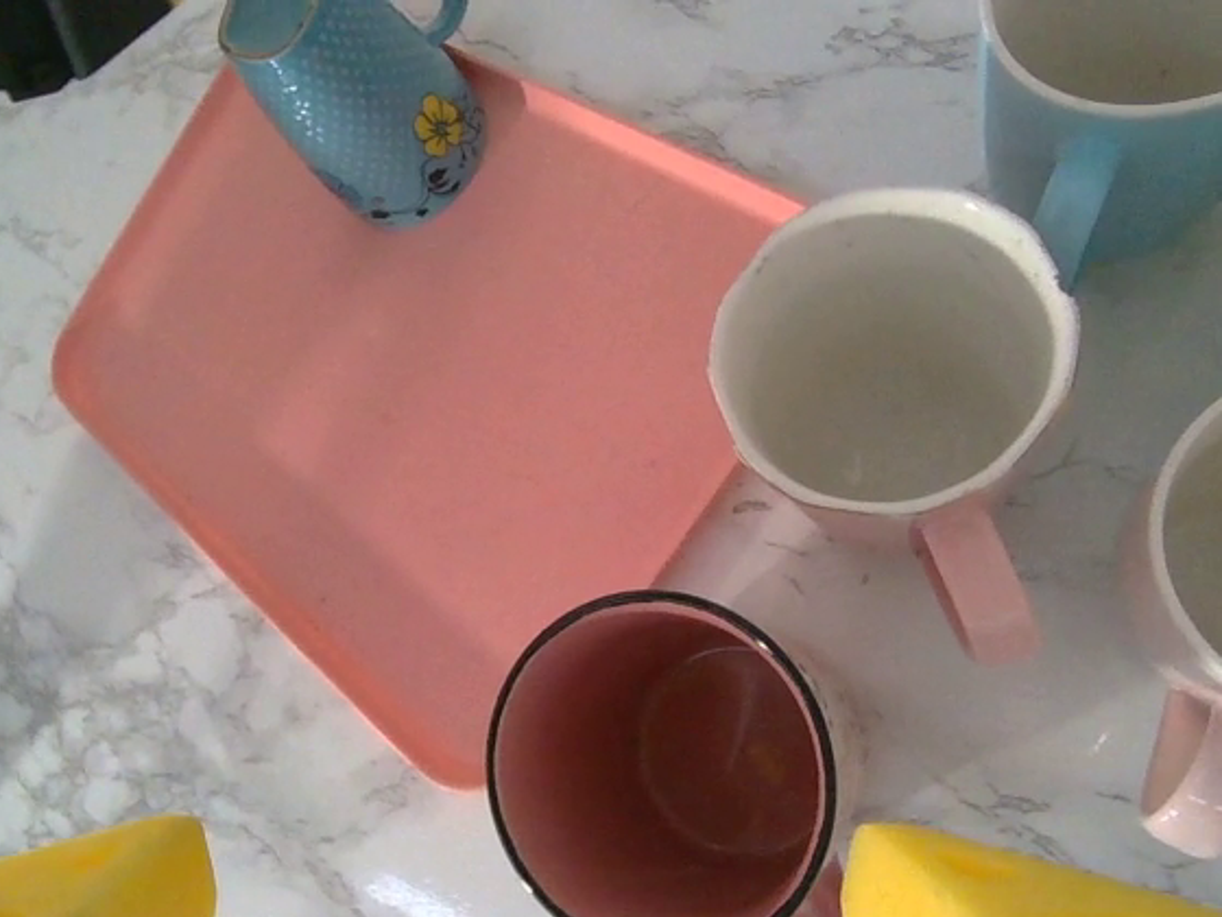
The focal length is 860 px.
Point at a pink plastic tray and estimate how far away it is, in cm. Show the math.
Pixel: (433, 435)
Edges: (266, 615), (576, 106)
Span in the image = √((576 - 266)² + (615 - 106)²) = 596 px
Physical span ≈ 27.3 cm
Distance from the camera = focal length · physical span / span in the image = 860 · 27.3 / 596 = 39.4 cm
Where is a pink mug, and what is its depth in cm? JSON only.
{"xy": [671, 763], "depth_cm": 31.2}
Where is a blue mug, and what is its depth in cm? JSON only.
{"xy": [361, 88], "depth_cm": 34.5}
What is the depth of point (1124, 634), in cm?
26.6
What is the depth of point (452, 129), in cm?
38.0
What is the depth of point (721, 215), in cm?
34.7
